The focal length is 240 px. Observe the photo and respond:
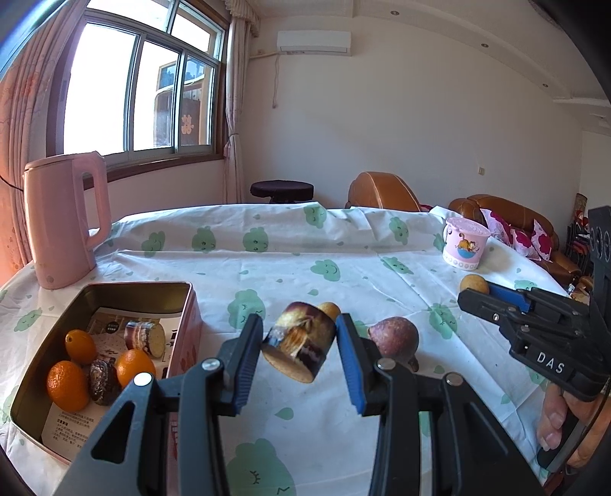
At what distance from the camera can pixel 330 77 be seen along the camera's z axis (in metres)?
1.89

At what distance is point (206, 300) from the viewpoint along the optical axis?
0.27 metres

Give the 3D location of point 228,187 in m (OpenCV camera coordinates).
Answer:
(-0.718, -0.761, 2.240)

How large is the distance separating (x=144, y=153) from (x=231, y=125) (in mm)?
1065

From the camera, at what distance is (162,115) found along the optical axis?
126.1cm

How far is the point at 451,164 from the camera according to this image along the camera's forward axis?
6.793 feet

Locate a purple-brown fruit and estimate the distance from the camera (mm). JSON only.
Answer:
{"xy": [395, 337], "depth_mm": 175}

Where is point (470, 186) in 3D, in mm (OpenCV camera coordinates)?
(2031, -893, 2115)

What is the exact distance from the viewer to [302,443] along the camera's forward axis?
126 mm

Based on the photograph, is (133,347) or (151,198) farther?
(151,198)

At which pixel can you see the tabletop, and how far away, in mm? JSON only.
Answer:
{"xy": [343, 251], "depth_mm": 413}

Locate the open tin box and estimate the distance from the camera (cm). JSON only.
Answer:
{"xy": [183, 316], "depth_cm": 17.2}

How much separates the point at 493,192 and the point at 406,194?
1990 millimetres

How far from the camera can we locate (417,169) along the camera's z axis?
2188 millimetres

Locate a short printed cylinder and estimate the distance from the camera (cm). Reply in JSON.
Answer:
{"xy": [298, 343], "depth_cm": 10.0}

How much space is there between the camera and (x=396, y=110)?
1.95 meters

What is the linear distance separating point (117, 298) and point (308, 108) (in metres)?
2.53

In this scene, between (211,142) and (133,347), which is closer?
(133,347)

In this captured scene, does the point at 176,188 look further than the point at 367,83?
No

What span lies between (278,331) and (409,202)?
1.37 meters

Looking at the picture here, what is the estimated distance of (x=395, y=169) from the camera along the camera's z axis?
224.1 centimetres
